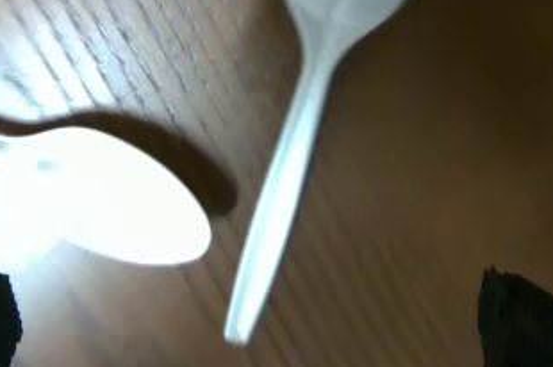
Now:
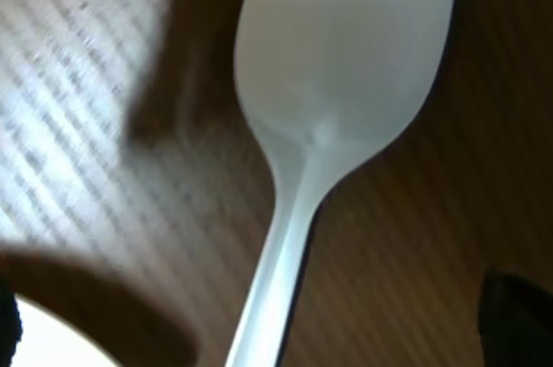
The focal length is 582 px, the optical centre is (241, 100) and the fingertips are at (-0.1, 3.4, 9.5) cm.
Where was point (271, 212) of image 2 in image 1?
[300, 72]
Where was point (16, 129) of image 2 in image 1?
[117, 12]
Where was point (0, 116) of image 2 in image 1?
[107, 2]
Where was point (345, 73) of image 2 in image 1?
out of view
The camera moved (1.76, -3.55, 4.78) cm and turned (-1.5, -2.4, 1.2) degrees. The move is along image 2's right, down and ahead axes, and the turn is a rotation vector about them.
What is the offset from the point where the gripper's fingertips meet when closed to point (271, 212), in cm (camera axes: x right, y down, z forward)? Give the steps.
In image 1: (300, 72)
Lens distortion: small
Corrected for the turn = (300, 72) rotated by (1.5, 2.4, -1.2) degrees = (324, 55)
Disparity in y = 55 - 212 = -157 px
Pixels from centre = 55 - 100 = -45 px
Depth = (focal length * move down - pixels from centre * move ahead) / disparity = (582 * (-3.55) - (-45) * 4.78) / (-157) = (-2066.1 - (-215.1)) / (-157) = -1851 / (-157) = 11.8 cm
Right of the camera = (x - centre x) * depth / focal length = (271 - 241) * 11.8 / 582 = 0.6 cm
Down from the camera = (y - centre y) * depth / focal length = (212 - 100) * 11.8 / 582 = 2.3 cm
Offset = (right, down, depth) - fingertips = (0.6, 2.3, 11.8) - (-0.1, 3.4, 9.5) = (0.7, -1.1, 2.3) cm
Would closing now pinch that exact spot? no
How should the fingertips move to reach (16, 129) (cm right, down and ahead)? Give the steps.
In image 1: (117, 12)
Lens distortion: small
Corrected for the turn = (117, 12) rotated by (1.5, 2.4, -1.2) degrees = (140, -1)
Disparity in y = -1 - 129 = -130 px
Pixels from centre = -1 - 100 = -101 px
Depth = (focal length * move down - pixels from centre * move ahead) / disparity = (582 * (-3.55) - (-101) * 4.78) / (-130) = (-2066.1 - (-482.78)) / (-130) = -1583.32 / (-130) = 12.2 cm
Right of the camera = (x - centre x) * depth / focal length = (16 - 241) * 12.2 / 582 = -4.7 cm
Down from the camera = (y - centre y) * depth / focal length = (129 - 100) * 12.2 / 582 = 0.6 cm
Offset = (right, down, depth) - fingertips = (-4.7, 0.6, 12.2) - (-0.1, 3.4, 9.5) = (-4.6, -2.8, 2.7) cm
Would closing now pinch that exact spot? no
